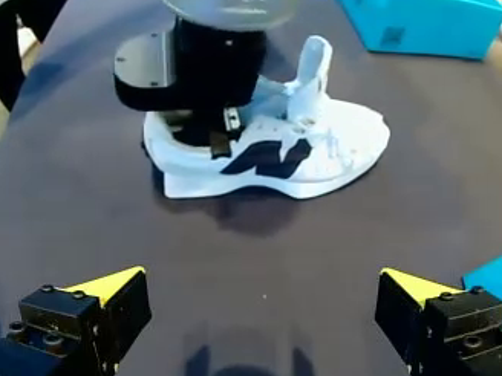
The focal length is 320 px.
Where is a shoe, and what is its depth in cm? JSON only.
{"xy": [305, 144], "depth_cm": 34.0}
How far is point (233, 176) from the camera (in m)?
0.354
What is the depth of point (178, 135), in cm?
32.3
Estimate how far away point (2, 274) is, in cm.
29.1
